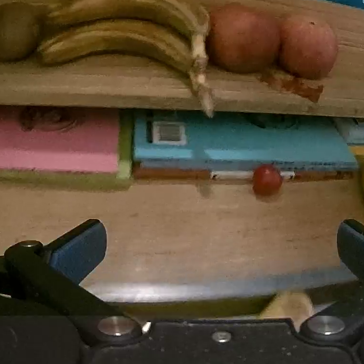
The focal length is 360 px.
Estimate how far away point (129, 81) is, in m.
0.28
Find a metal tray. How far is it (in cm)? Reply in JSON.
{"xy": [199, 290], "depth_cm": 20.3}
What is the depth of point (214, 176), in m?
0.31
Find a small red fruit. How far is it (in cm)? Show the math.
Position in the image: (266, 179)
Endpoints: (267, 164), (267, 196)
Size in the image = 196 − 164 = 32 px
Real size ≈ 2.7 cm
Distance = focal length × real size ÷ size in the image = 360 × 2.7 ÷ 32 = 30.4 cm
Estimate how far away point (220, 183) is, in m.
0.30
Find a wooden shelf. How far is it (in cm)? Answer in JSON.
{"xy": [141, 87], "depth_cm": 28.1}
